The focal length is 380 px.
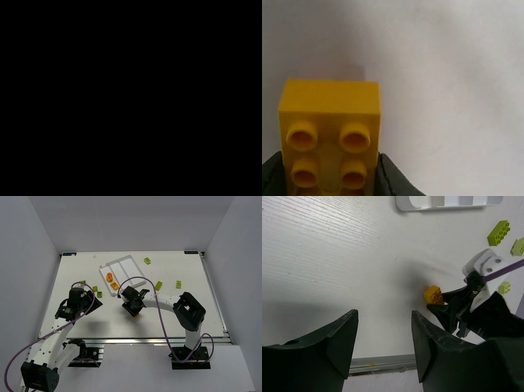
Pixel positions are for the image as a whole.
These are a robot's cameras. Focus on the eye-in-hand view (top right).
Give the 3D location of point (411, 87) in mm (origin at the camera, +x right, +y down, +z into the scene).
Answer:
(7, -4, 145)

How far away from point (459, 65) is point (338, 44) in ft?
0.148

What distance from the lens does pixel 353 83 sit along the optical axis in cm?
12.7

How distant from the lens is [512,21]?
13.7 cm

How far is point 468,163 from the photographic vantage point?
6.50 inches

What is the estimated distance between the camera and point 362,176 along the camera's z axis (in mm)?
124

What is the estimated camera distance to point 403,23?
0.133 m

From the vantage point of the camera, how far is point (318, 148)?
0.119 metres

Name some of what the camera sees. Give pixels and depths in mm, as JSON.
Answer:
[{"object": "yellow eight-stud brick", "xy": [328, 114], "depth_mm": 112}]

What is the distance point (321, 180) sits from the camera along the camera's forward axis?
0.127 m

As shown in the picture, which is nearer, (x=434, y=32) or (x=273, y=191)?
(x=273, y=191)

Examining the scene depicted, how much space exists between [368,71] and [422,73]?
20 millimetres

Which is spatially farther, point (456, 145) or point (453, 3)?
point (456, 145)

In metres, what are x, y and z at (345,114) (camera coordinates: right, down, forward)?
(-0.014, 0.005, 0.113)

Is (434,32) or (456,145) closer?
(434,32)

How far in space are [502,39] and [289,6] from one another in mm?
75

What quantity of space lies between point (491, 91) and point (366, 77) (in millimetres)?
48

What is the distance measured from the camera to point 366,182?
13.1 cm
